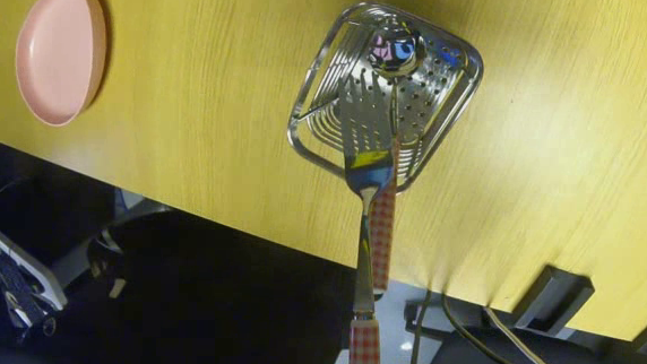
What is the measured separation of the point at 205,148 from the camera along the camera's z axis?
1.158 feet

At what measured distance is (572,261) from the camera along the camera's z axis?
0.855 feet

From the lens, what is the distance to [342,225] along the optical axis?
329 mm

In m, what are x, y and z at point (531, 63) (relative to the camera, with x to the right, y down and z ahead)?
(0.137, -0.100, 0.216)

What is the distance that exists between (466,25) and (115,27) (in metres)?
0.349

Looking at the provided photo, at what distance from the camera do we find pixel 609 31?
17.9cm

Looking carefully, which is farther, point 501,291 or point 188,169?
point 188,169

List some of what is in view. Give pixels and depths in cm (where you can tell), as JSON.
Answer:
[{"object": "wire cutlery holder", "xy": [445, 106]}, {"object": "yellow wooden table", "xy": [597, 106], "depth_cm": 20.6}, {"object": "pink plate", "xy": [61, 53]}, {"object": "fork", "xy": [363, 267]}]

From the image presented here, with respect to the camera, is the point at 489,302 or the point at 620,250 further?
the point at 489,302

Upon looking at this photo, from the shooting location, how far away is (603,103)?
8.00 inches

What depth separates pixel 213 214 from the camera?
388mm

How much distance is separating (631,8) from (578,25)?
0.051 m

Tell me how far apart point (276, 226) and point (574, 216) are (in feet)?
0.889

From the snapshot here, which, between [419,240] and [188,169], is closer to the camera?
[419,240]

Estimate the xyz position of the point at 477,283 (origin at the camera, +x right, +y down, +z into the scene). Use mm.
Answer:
(141, 104, 306)

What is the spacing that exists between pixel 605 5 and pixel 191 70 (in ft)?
1.128

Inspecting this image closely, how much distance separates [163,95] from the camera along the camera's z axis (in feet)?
1.128

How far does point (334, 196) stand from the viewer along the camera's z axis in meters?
0.319
